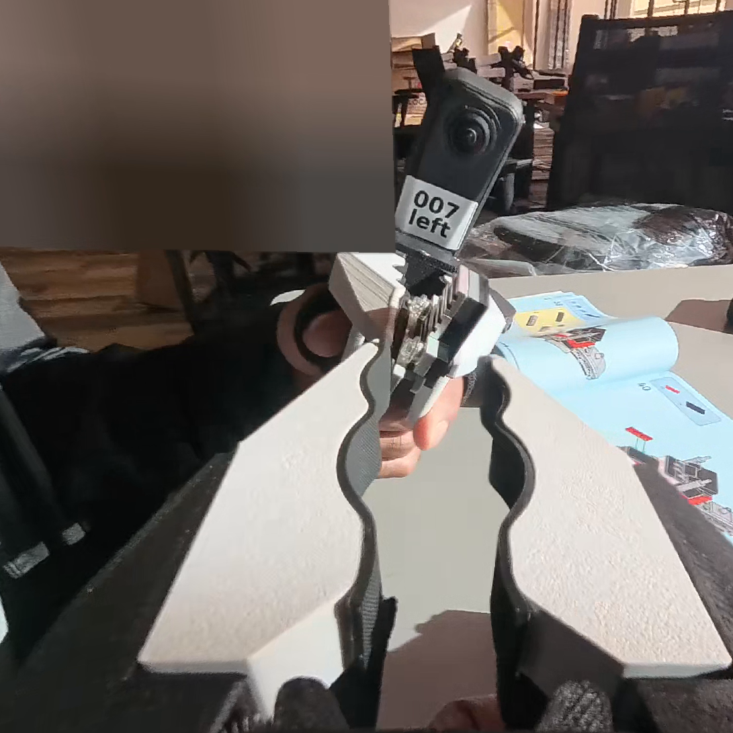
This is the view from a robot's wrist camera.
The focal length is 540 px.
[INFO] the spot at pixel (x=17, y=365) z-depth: 0.35 meters
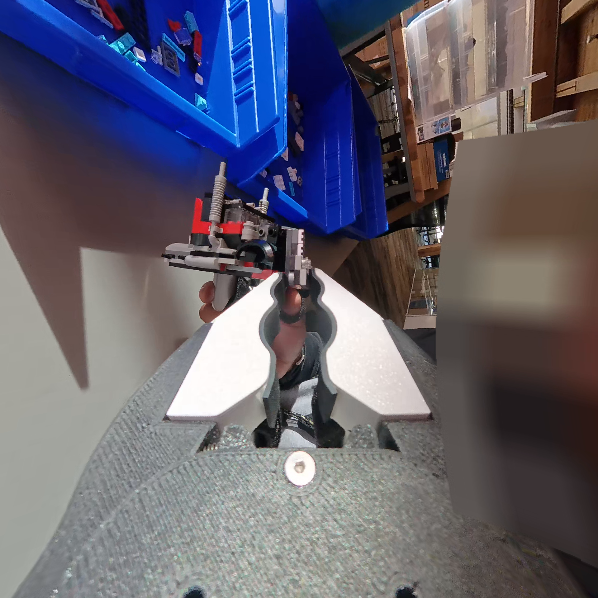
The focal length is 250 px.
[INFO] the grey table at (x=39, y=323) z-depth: 0.17 meters
